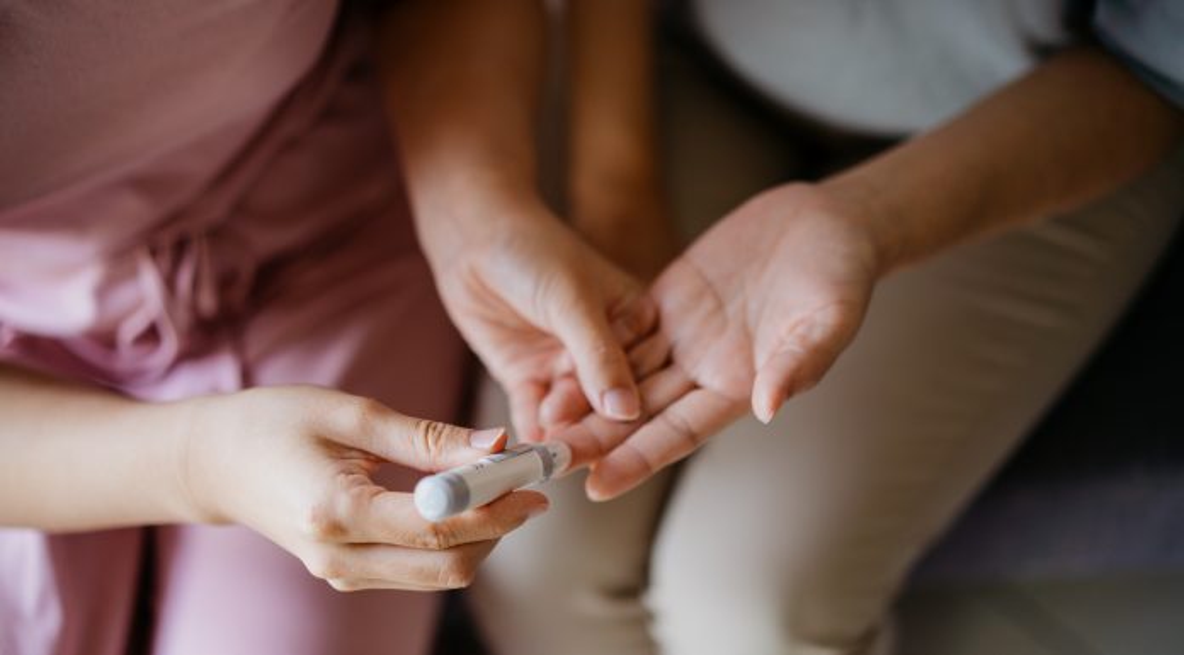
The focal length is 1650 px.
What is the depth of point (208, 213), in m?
0.986
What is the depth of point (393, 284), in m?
1.069
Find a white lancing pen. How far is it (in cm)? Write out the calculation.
Position in the image: (489, 478)
Opposite edges: (415, 504), (570, 449)
Size in the image = sqrt((570 - 415)^2 + (504 - 449)^2) = 164 px
Real size: about 7.8 cm
Distance = focal length * real size / size in the image = 1650 * 7.8 / 164 = 78.5 cm
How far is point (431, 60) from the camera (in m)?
1.084
